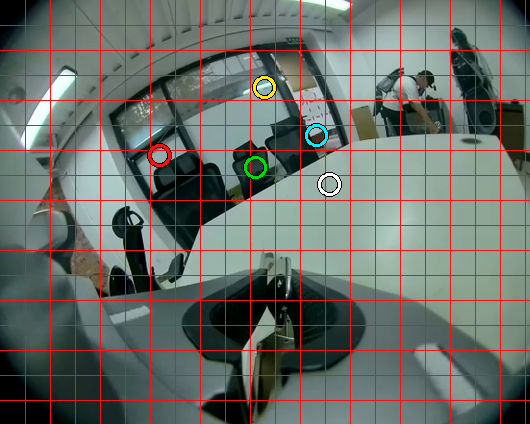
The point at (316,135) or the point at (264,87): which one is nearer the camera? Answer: The point at (264,87).
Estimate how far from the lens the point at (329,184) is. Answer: Approx. 0.31 m.
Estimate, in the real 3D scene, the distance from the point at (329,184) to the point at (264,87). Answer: Approx. 2.26 m.
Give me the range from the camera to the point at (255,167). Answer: Approx. 1.56 m.
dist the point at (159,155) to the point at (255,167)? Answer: Approx. 1.37 m.
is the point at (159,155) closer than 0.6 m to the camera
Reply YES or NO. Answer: NO.
